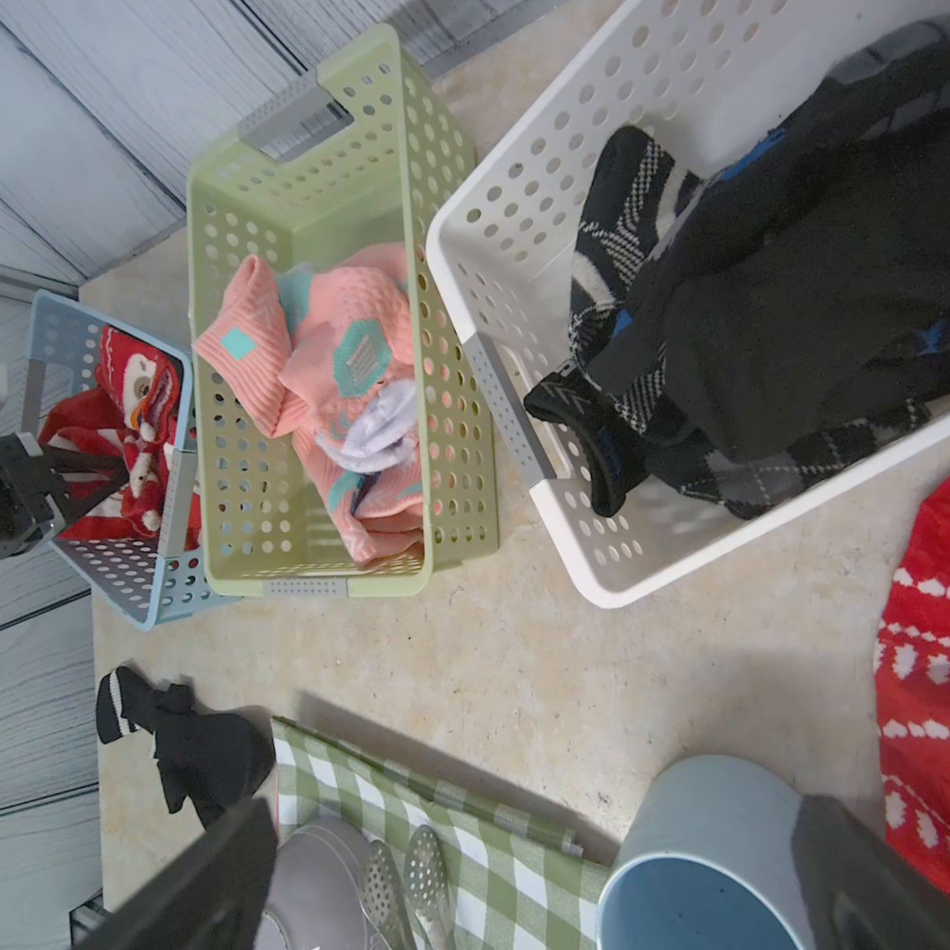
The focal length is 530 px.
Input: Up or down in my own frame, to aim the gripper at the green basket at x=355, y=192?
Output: up
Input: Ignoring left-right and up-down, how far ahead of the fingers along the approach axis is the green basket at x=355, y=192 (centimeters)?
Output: approx. 39.9 centimeters
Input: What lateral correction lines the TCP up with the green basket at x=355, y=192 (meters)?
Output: left: 0.144 meters
